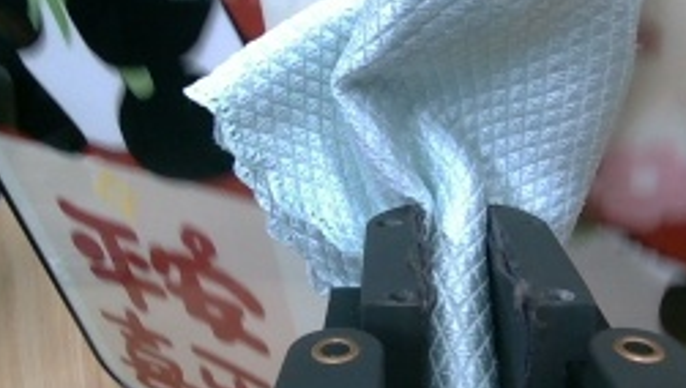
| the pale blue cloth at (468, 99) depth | 93 mm. |
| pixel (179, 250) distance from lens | 209 mm. |
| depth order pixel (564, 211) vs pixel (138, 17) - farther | Pixel (138, 17). |
